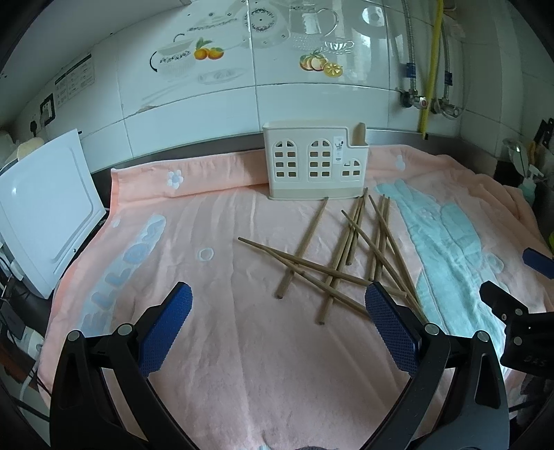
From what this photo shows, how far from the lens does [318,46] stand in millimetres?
342

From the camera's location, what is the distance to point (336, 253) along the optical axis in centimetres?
28.3

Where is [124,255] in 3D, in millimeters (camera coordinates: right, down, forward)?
(-274, 56, 304)

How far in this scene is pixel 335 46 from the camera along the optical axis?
341mm

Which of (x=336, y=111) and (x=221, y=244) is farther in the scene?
(x=336, y=111)

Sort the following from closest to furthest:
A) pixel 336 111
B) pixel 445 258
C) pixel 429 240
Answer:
pixel 445 258
pixel 429 240
pixel 336 111

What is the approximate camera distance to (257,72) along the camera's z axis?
0.37m

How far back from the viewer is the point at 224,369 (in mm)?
164

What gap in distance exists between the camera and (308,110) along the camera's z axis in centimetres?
43.2

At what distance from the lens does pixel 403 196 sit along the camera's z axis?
403 millimetres

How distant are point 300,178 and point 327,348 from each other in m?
0.29

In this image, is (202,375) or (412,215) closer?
(202,375)

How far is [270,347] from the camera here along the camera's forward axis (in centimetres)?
18.3

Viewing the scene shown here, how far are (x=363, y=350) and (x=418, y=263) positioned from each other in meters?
0.16

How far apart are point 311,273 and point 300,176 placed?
0.20 m

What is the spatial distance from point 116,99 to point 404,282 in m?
0.68

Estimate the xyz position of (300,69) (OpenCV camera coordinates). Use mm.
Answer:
(47, -336, 372)

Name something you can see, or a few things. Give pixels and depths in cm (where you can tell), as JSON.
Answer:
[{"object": "chopsticks", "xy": [347, 248], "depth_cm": 28.5}, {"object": "white board", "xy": [41, 208]}, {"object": "holder", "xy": [315, 160], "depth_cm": 36.3}, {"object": "tiled wall", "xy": [208, 114], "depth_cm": 41.0}]
